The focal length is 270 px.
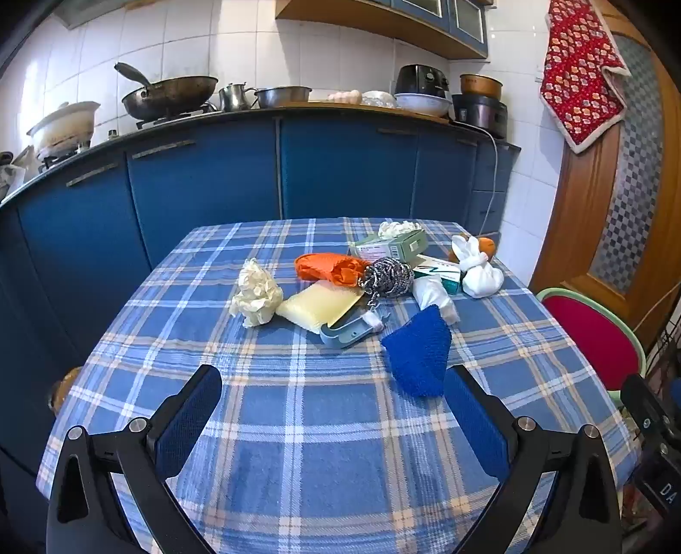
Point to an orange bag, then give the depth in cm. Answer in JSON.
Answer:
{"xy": [330, 267], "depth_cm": 26.5}

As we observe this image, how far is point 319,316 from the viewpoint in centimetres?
23.4

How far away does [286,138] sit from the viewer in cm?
59.4

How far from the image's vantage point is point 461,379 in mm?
89

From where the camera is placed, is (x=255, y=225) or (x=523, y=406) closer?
(x=523, y=406)

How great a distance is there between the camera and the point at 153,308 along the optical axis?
0.270 metres

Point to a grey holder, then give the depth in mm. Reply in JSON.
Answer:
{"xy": [349, 330], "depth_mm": 239}

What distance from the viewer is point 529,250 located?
120.3cm

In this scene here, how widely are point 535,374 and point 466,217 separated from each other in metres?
1.065

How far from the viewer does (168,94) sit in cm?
49.2

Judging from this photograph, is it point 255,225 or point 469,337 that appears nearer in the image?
point 469,337

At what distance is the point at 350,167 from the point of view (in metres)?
0.722

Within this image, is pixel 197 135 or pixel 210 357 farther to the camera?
pixel 197 135

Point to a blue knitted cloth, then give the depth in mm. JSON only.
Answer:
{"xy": [420, 355], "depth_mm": 181}

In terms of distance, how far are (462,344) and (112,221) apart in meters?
0.722

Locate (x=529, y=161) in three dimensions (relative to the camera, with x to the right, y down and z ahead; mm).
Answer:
(996, -623, 1045)

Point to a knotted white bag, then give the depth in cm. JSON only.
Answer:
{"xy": [479, 270], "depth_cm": 29.2}

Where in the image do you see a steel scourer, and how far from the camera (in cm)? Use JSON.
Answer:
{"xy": [387, 277], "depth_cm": 26.8}

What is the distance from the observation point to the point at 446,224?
52.2 centimetres

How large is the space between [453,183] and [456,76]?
32.48 inches

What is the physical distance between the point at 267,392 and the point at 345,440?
2.81 inches

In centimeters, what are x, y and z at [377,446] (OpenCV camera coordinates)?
(2.5, 11.3, 15.1)

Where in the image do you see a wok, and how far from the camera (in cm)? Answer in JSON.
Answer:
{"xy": [168, 97], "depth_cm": 49.9}
